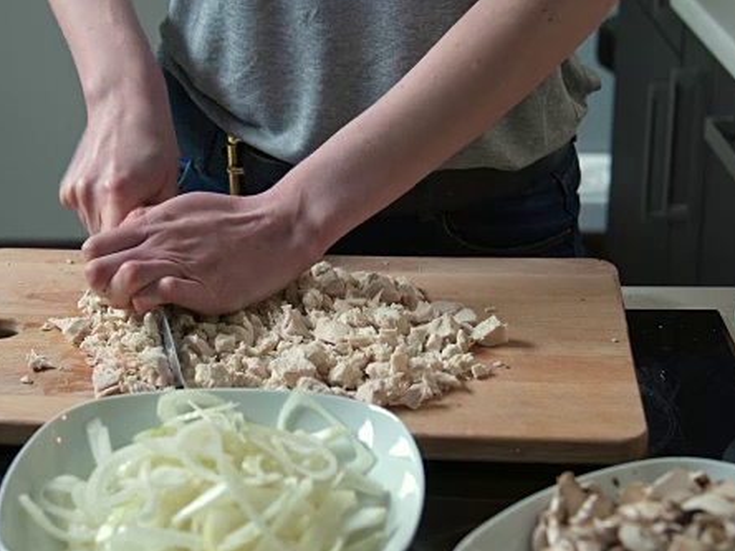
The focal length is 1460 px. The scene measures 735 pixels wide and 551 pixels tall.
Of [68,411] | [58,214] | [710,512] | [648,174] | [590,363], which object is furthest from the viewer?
[58,214]

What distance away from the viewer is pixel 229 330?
1204 mm

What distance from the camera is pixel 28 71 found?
327cm

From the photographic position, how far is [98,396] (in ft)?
3.62

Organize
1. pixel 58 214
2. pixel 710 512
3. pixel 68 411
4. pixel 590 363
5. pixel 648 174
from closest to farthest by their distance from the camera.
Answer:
1. pixel 710 512
2. pixel 68 411
3. pixel 590 363
4. pixel 648 174
5. pixel 58 214

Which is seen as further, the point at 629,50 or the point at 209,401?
the point at 629,50

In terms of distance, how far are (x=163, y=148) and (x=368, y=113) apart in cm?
21

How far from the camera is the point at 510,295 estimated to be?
1314 millimetres

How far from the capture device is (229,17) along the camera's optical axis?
4.79ft

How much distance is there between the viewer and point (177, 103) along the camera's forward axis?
154cm

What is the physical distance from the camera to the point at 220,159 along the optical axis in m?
1.51

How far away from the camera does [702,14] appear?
221cm

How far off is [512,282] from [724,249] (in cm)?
91

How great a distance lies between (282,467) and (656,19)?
73.3 inches

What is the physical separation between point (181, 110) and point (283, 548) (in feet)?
2.64

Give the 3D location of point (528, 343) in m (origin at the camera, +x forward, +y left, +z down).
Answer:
(1.22, -0.13, 0.06)

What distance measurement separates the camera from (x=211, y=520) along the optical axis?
0.82 m

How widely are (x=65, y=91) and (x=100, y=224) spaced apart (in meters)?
2.03

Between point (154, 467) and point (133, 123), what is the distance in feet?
1.87

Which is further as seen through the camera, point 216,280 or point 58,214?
point 58,214

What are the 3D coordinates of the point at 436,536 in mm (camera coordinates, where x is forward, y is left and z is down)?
(964, -45, 173)

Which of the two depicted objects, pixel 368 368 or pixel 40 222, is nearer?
pixel 368 368

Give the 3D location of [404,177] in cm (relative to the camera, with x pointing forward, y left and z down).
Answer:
(128, -3, -9)
